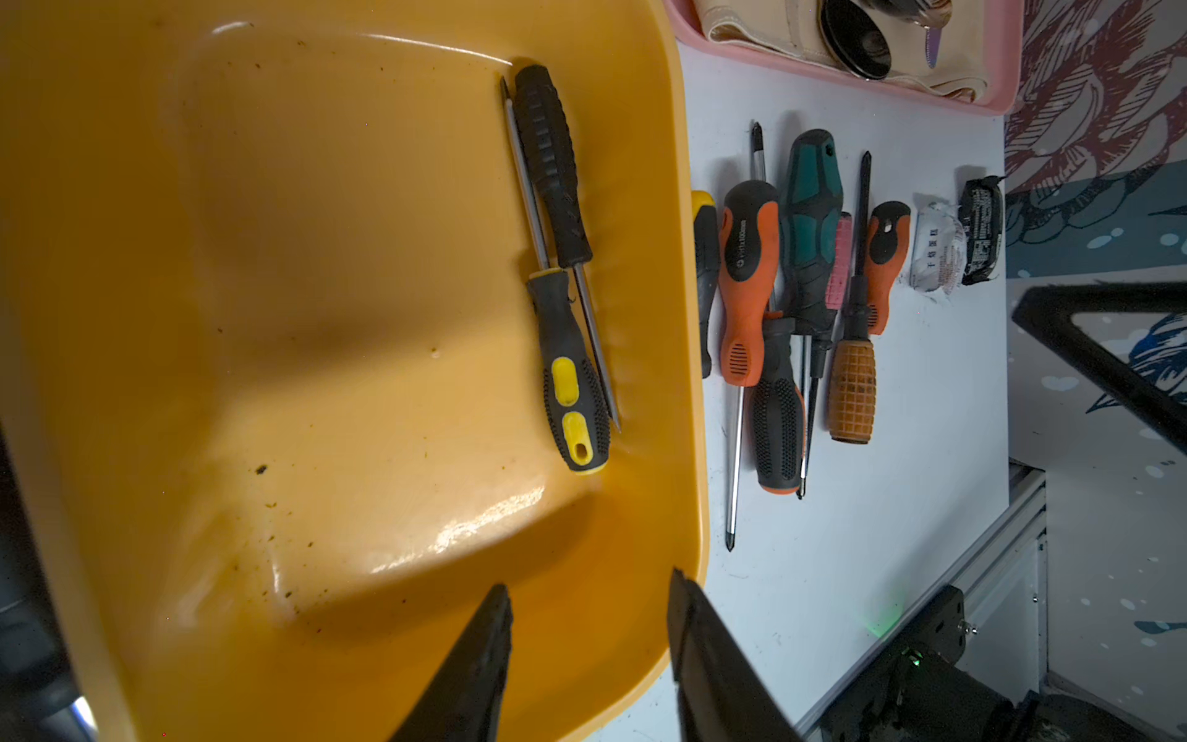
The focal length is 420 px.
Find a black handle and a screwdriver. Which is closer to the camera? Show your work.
Black handle: at (776, 400), depth ~ 23.0 cm
Screwdriver: at (541, 119), depth ~ 16.0 cm
Depths: 16.0 < 23.0
Closer to the camera: screwdriver
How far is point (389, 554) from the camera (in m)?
0.164
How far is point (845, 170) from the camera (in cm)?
27.6
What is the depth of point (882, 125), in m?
0.290
